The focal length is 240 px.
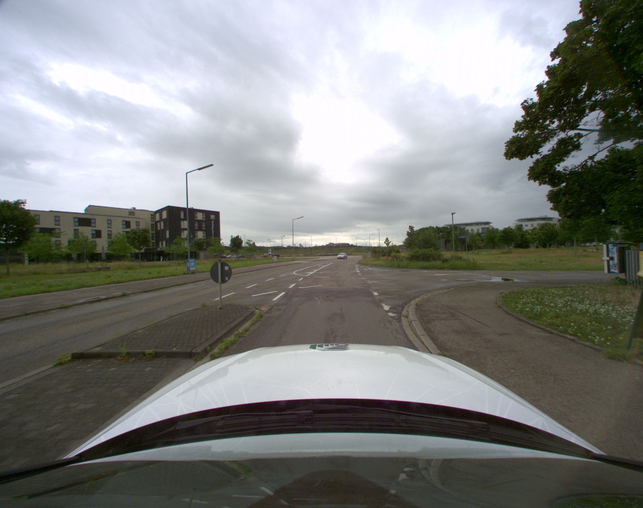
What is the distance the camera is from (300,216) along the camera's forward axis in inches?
1919

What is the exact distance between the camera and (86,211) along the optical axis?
6893 centimetres

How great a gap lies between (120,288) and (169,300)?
5.31m

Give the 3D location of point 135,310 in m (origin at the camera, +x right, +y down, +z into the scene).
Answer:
(-5.64, 1.69, 7.14)

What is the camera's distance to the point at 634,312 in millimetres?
2968

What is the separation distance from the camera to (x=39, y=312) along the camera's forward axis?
700 cm

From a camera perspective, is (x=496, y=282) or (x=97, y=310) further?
(x=496, y=282)

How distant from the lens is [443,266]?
22.4m

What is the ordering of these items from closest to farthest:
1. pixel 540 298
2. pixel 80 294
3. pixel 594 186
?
1. pixel 540 298
2. pixel 594 186
3. pixel 80 294

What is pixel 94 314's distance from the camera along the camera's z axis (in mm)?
6912

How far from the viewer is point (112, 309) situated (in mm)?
7397

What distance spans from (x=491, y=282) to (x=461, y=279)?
209 centimetres

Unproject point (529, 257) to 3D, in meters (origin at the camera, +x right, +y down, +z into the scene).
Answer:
(23.50, 0.62, 27.86)

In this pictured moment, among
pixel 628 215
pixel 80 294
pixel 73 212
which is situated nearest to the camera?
pixel 628 215

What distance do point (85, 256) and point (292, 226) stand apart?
59412 millimetres

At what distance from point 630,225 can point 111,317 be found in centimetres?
1480

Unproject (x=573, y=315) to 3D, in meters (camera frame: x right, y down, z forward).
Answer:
(4.70, 1.19, 4.57)

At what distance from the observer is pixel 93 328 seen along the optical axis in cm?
546

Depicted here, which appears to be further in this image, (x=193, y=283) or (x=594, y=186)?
(x=193, y=283)

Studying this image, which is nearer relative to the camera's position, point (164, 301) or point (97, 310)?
point (97, 310)

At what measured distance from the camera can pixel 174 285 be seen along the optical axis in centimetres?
1298

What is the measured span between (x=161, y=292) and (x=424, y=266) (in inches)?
823

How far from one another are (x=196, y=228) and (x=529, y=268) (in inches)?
3217
